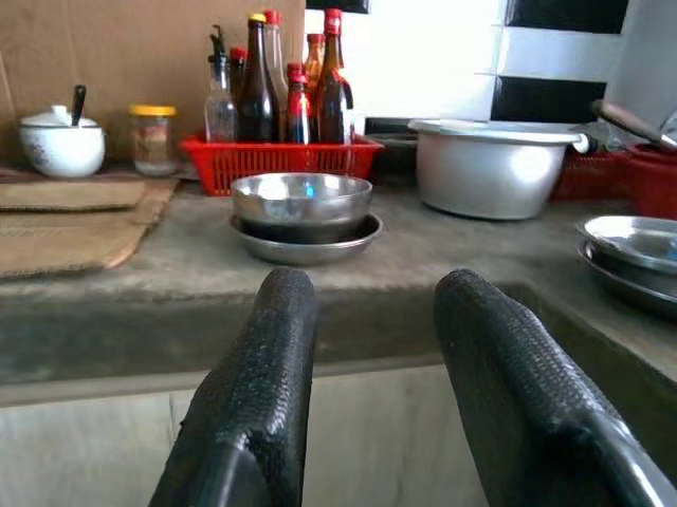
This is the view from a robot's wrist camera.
Operator: Is the surface at (422, 368) in excess of 18 cm from the lens? True or false?
Robot: True.
Operator: Based on this photo, what's the distance between the surface at (422, 368) and the surface at (453, 255) (cm)? Just the number.
Robot: 12.6
Operator: I want to know how far the surface at (646, 60) is from the camera. Answer in cm. Just the number.
Robot: 90.0
Operator: Given the surface at (519, 176) and the surface at (254, 320), return the one farther from the camera.
Robot: surface at (519, 176)
Operator: Please report the distance between the lens and the surface at (453, 62). Answer in cm. Just the number.
Robot: 91.0
Operator: The surface at (75, 57) — depth (cm)? Just the number.
Robot: 76.4
Operator: What's the distance from my viewpoint to the surface at (453, 255) (cm)? Just the number.
Robot: 46.6
